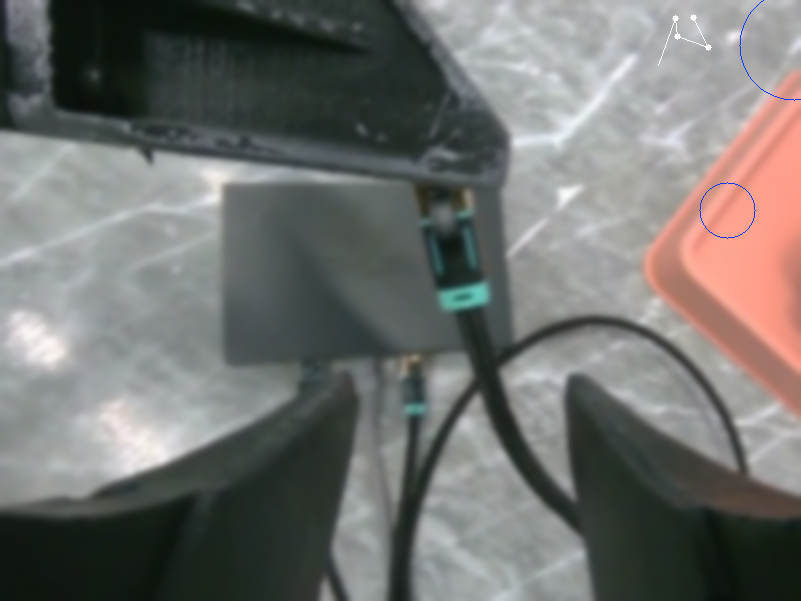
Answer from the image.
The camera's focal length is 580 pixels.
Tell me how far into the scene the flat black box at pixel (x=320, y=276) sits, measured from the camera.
roughly 12.5 in
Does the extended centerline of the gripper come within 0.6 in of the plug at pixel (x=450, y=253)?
no
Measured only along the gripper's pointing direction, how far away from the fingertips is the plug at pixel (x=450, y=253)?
roughly 0.6 in
